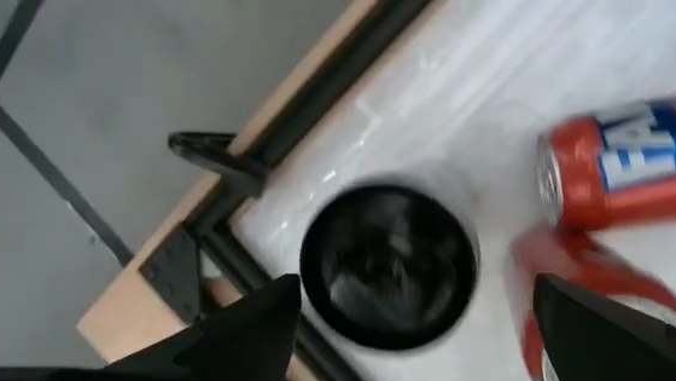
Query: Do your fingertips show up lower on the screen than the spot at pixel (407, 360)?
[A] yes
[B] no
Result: [B] no
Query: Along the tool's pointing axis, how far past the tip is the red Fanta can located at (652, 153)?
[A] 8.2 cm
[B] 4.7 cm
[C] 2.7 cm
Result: [A] 8.2 cm
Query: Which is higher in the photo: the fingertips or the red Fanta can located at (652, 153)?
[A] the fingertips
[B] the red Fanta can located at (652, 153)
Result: [B] the red Fanta can located at (652, 153)
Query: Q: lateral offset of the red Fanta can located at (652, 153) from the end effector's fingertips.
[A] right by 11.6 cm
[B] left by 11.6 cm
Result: [A] right by 11.6 cm
